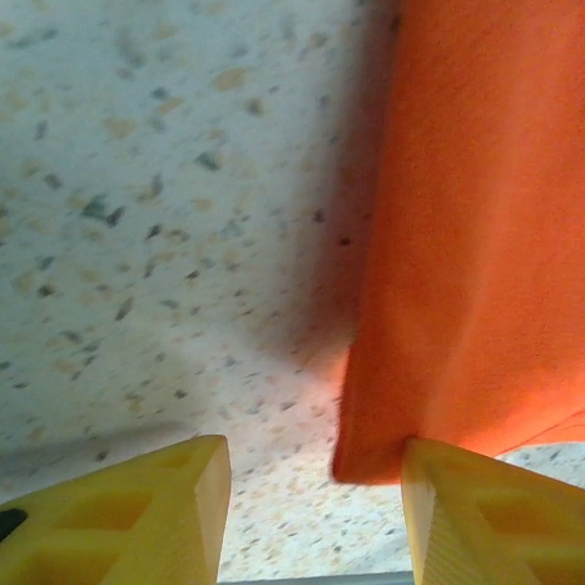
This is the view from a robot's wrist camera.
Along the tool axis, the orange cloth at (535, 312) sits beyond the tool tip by 3.9 cm.
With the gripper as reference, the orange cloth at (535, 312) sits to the right.
